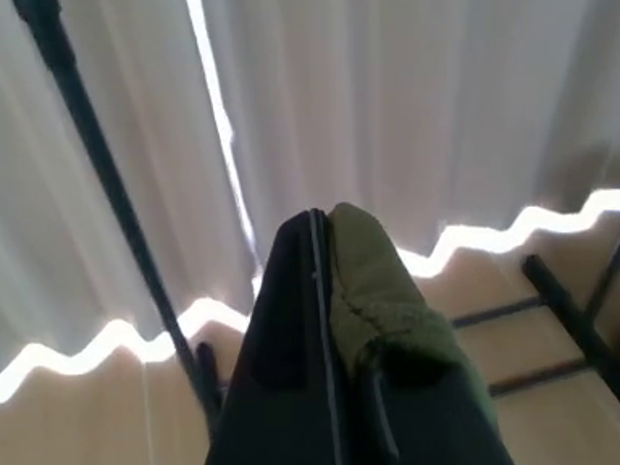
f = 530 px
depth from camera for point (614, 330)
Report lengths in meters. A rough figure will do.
around 1.02 meters
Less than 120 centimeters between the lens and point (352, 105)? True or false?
true
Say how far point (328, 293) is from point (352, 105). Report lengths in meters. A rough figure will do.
around 0.80 meters
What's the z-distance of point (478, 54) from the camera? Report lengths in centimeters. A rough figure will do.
around 87 centimeters
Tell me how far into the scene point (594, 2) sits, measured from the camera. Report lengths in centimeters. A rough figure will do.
around 87 centimeters
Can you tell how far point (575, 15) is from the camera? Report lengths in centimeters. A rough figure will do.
around 88 centimeters
